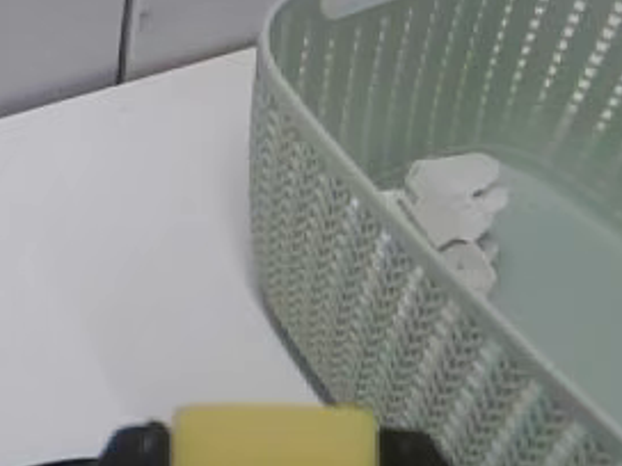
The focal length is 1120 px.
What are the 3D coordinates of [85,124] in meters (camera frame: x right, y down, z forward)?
(-0.073, -0.035, 0.361)

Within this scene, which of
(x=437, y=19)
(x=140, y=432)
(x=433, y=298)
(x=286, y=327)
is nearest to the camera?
(x=140, y=432)

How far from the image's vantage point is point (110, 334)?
309 mm

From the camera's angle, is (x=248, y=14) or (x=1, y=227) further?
(x=248, y=14)

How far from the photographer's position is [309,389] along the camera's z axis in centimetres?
31.5

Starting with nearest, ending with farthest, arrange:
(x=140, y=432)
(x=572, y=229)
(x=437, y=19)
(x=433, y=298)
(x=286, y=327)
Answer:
(x=140, y=432) → (x=433, y=298) → (x=286, y=327) → (x=437, y=19) → (x=572, y=229)

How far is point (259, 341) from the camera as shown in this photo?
321 mm

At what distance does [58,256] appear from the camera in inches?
12.73

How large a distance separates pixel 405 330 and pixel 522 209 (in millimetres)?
139

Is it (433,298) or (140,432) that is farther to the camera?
(433,298)

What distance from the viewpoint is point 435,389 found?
253 mm

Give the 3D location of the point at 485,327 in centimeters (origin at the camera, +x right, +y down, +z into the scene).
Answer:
(3.5, 1.9, 22.8)

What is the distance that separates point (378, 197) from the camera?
0.792 feet

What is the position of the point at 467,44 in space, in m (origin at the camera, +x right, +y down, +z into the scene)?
(0.049, -0.059, 0.356)

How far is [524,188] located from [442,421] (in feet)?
0.49

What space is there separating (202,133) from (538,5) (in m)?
0.12

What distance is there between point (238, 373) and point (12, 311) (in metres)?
0.07

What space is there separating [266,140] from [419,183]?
0.265ft

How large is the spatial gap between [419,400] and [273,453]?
15.4 cm

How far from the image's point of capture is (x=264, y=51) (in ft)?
0.87

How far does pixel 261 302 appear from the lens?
33.0 cm

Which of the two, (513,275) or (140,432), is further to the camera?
(513,275)

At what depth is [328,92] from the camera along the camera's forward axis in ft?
1.06
